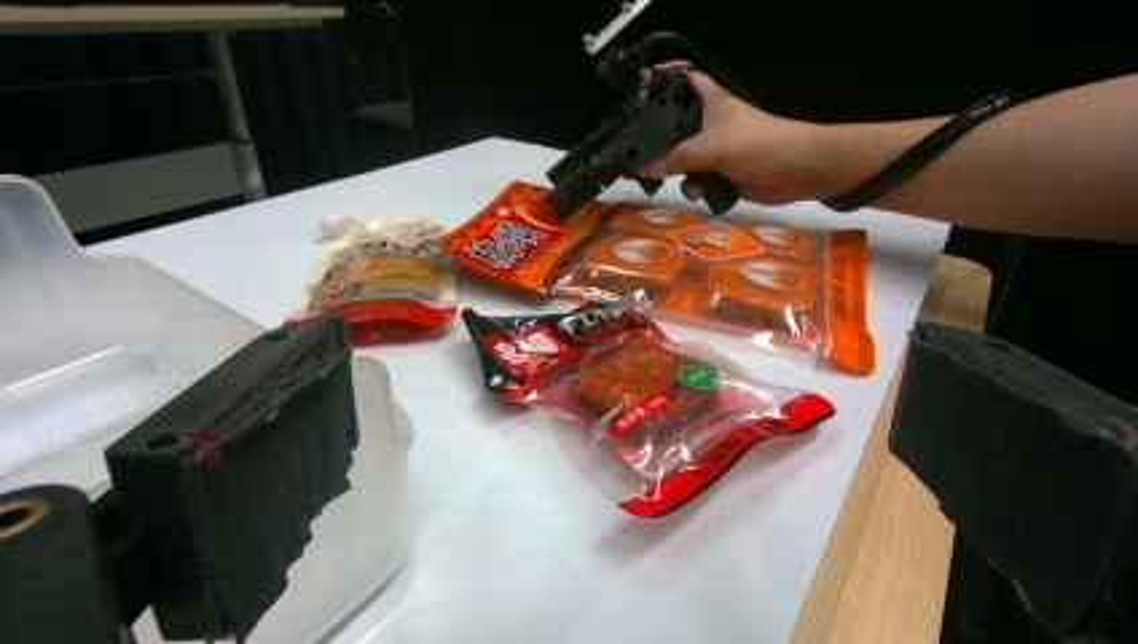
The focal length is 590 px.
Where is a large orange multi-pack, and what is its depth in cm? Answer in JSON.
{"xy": [752, 277], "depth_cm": 34.4}
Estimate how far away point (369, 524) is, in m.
0.164
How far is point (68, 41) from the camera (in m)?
1.507
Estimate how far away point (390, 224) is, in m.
0.427
